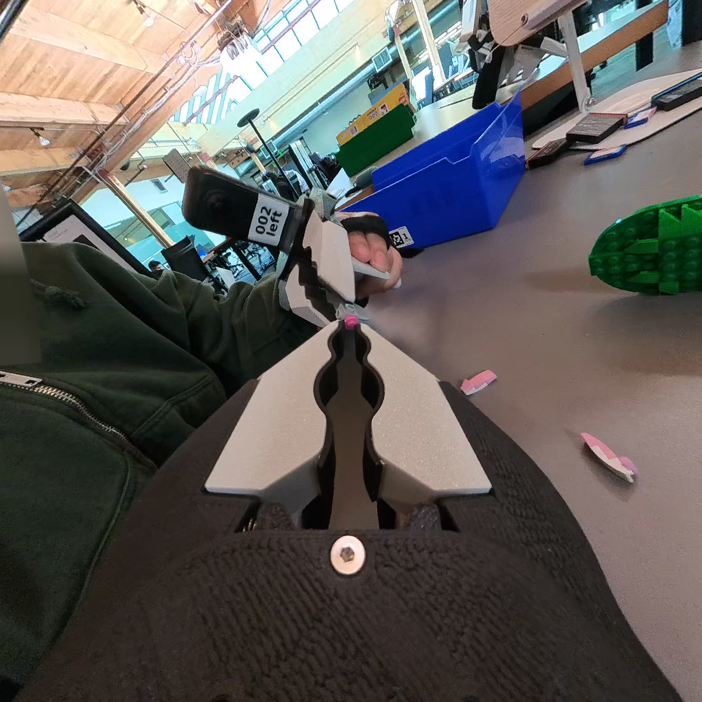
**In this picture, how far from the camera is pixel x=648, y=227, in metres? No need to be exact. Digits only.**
0.16

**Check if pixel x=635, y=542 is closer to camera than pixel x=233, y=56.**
Yes

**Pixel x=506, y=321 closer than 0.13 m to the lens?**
No

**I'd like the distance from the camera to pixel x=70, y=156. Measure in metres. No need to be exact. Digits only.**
4.87

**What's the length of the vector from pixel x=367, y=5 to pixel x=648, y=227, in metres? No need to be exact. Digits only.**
7.00

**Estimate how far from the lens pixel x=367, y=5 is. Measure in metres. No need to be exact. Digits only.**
4.64

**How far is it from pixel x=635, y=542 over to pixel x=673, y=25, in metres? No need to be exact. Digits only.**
0.85

